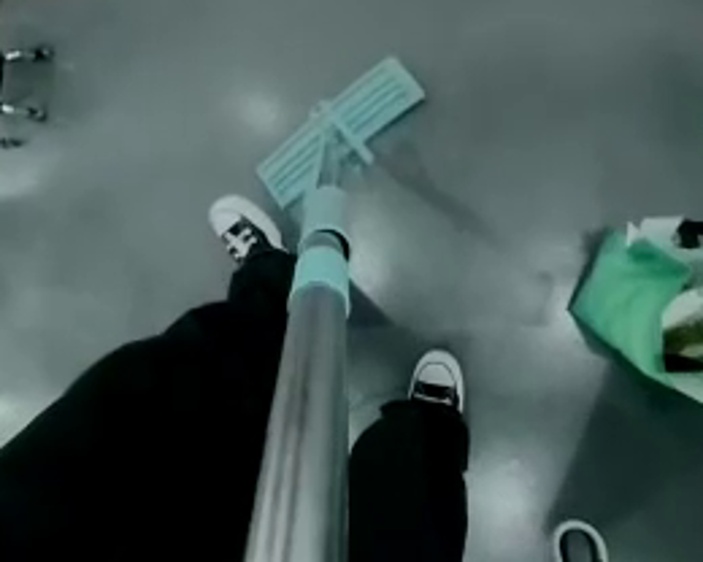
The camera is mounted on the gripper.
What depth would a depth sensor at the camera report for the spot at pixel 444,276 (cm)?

about 81.0 centimetres

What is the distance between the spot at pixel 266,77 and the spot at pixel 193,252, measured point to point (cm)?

about 43.8 centimetres

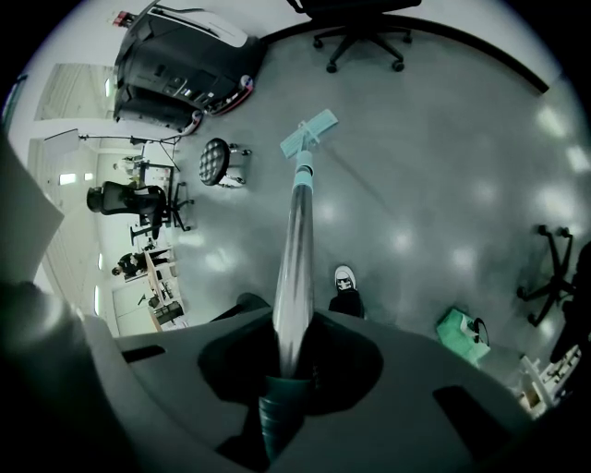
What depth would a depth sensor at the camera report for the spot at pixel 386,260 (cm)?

about 63.6 centimetres

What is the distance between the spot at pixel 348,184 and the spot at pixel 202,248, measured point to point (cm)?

about 162.6 centimetres

